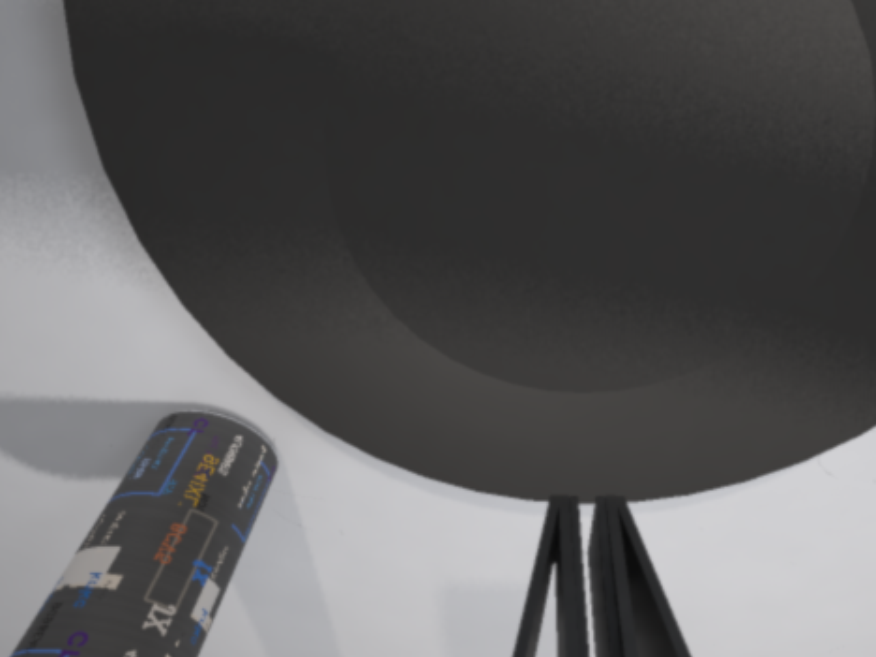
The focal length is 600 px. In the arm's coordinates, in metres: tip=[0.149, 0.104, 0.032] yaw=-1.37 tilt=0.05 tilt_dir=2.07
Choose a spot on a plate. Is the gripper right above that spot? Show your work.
Plate: pixel (575, 156)
Spot straight below the gripper: (578, 208)
Offset right in the picture ~ -0.002 m
Offset up in the picture ~ 0.015 m
Picture right, in the arm's axes = (cos(yaw), sin(yaw)) = (cos(-1.37), sin(-1.37)) = (0.199, -0.980)
Picture up, in the arm's axes = (-sin(yaw), cos(yaw)) = (0.980, 0.199)
Move = offset right * picture right + offset up * picture up = -0.002 * (0.199, -0.980) + 0.015 * (0.980, 0.199) = (0.014, 0.005) m
New position = tip + move = (0.149, 0.104) + (0.014, 0.005) = (0.163, 0.109) m
Length of the move = sqrt(0.014**2 + 0.005**2) = 0.015 m
Lined up (within 0.02 m)? 0.015 < 0.02, so yes
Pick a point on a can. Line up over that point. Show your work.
Can: pixel (131, 611)
Spot straight below the gripper: (578, 208)
Offset right in the picture ~ -0.139 m
Offset up in the picture ~ -0.101 m
Picture right, in the arm's axes = (cos(yaw), sin(yaw)) = (cos(-1.37), sin(-1.37)) = (0.199, -0.980)
Picture up, in the arm's axes = (-sin(yaw), cos(yaw)) = (0.980, 0.199)
Move = offset right * picture right + offset up * picture up = -0.139 * (0.199, -0.980) + (-0.101) * (0.980, 0.199) = (-0.127, 0.116) m
New position = tip + move = (0.149, 0.104) + (-0.127, 0.116) = (0.022, 0.220) m
Length of the move = sqrt((-0.127)**2 + 0.116**2) = 0.172 m
Lined up before moving (within 0.02 m)? 0.172 >= 0.02, so no
